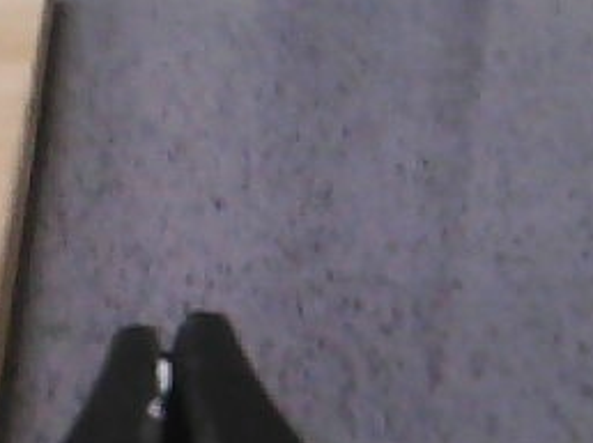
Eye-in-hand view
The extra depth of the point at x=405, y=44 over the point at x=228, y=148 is 0.069 m.
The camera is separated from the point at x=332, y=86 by 0.360 m.
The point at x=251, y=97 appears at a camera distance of 0.349 m.
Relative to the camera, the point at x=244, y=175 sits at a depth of 0.309 m.
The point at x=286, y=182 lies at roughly 0.307 m from the camera.
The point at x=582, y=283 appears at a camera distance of 0.276 m.
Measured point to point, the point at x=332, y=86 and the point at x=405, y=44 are 0.044 m apart.
